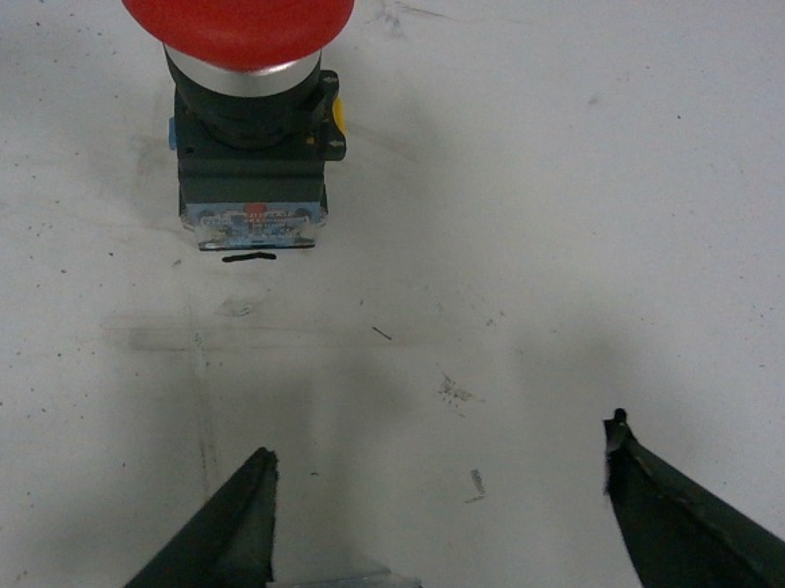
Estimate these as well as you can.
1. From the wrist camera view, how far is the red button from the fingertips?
7.6 cm
